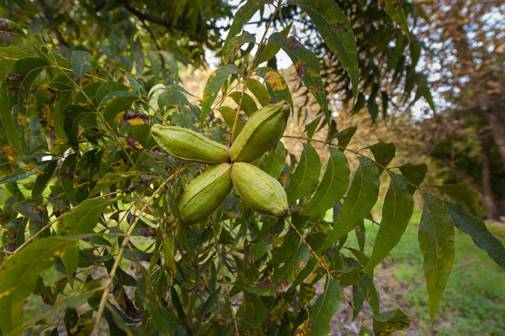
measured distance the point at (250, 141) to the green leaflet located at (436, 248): 0.168 meters
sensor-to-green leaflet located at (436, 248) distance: 0.286 meters
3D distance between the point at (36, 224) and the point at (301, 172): 0.238 meters
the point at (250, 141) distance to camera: 0.286 meters
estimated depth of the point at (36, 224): 0.317 meters
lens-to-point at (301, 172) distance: 0.337 meters
